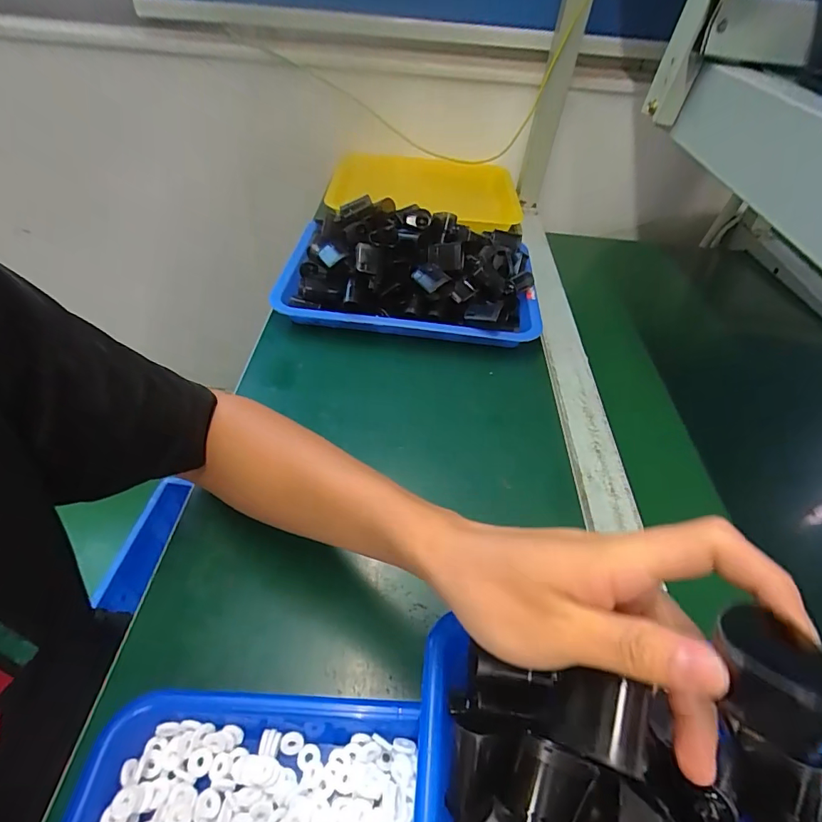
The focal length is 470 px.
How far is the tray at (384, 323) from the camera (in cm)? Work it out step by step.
Edges: (285, 263), (535, 340)
Actual size ≈ 34.6 cm
Apparent size = √((535 - 285)² + (340 - 263)²) = 262 px
Depth = focal length × actual size / apparent size = 470 × 34.6 / 262 = 62.1 cm
